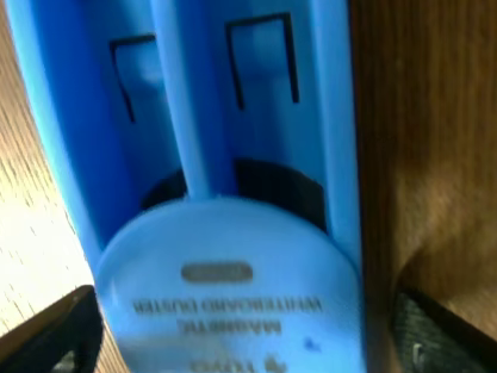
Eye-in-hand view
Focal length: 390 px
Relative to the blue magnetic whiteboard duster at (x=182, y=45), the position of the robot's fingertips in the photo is lower.
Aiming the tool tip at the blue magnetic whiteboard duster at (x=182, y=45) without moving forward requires 1.0 centimeters left and 6.3 centimeters up.
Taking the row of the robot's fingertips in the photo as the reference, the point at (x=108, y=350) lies below it.
